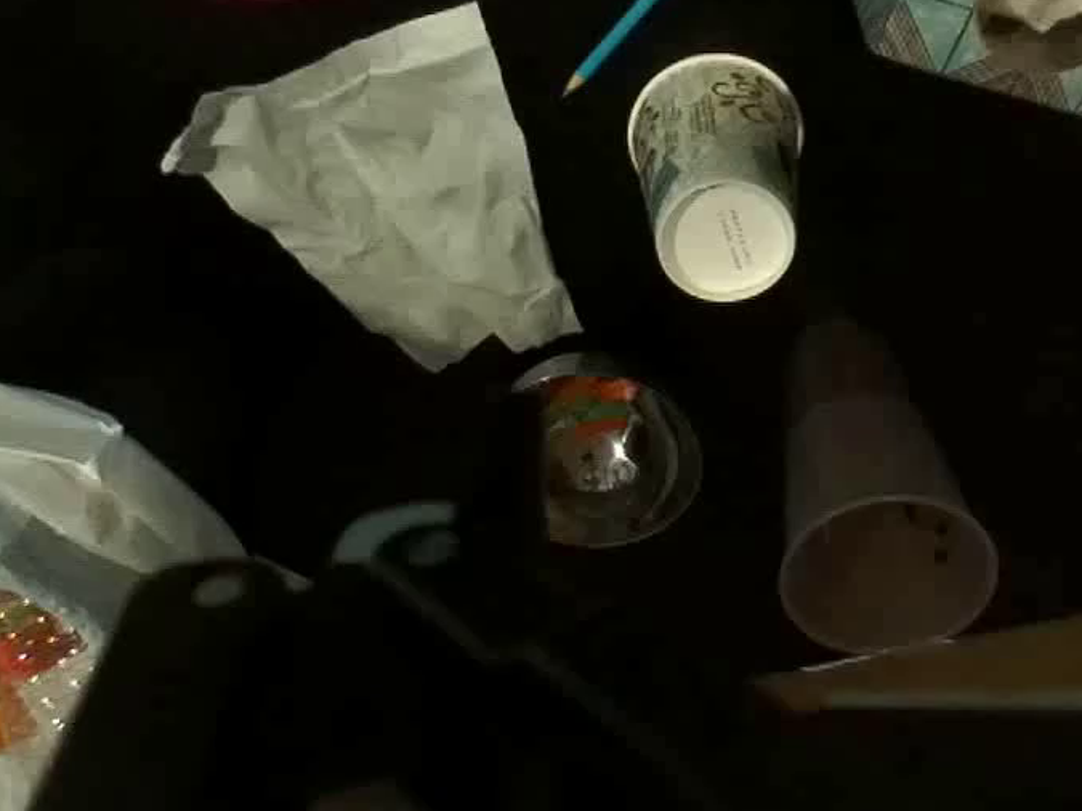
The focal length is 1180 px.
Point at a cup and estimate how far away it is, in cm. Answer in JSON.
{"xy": [715, 122], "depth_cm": 53.1}
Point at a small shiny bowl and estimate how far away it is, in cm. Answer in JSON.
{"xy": [622, 459], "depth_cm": 67.1}
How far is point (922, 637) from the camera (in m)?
0.55
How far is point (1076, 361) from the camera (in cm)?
67.0
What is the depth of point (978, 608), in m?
0.53
